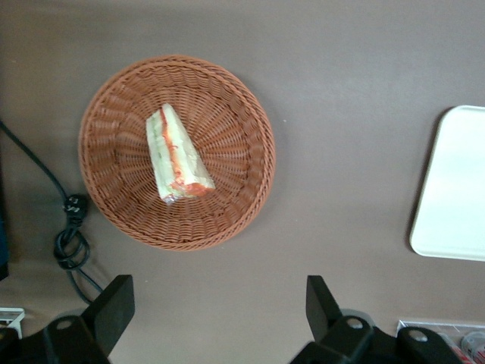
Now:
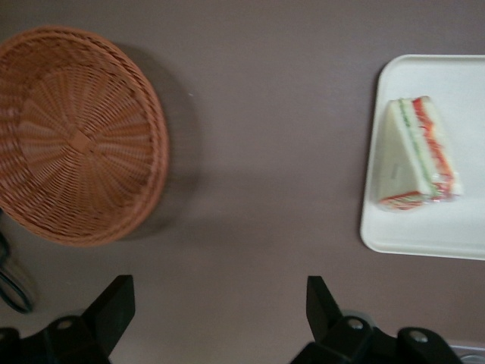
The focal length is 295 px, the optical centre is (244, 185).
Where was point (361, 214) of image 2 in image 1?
[410, 225]
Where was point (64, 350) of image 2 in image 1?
on the gripper
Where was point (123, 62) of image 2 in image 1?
[244, 94]
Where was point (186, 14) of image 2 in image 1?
[289, 51]
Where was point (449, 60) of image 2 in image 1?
out of view
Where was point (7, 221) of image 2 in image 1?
[90, 223]
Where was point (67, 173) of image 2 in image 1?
hidden
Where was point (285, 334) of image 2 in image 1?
hidden
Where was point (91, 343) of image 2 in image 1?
on the gripper
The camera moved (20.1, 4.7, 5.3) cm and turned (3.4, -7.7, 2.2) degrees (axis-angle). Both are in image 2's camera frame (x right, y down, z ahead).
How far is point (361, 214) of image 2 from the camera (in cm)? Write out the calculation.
Match in image 1: (410, 225)
Lens distortion: small
With the camera's turn undone = (410, 225) rotated by (-3.4, 7.7, -2.2) degrees = (471, 240)
Shift in x = 471 - 361 = 110 px
Pixels from centre = 471 - 244 = 227 px
Depth = (focal length * move right - pixels from centre * move ahead) / shift = (295 * 20.1 - 227 * 5.3) / 110 = (5929.5 - 1203.1) / 110 = 4726.4 / 110 = 43.0 cm
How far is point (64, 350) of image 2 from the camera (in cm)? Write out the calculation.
Match in image 1: it moves with the camera, so can't triangulate
Estimated depth ≈ 8.8 cm
